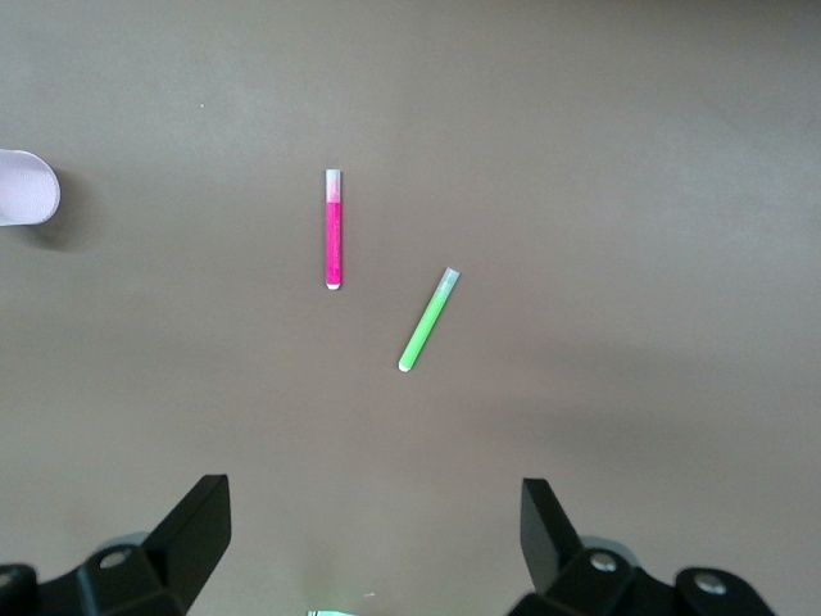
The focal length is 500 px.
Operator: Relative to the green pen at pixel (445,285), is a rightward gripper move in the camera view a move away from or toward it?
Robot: toward
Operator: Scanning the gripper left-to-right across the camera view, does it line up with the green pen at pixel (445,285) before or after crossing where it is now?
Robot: after
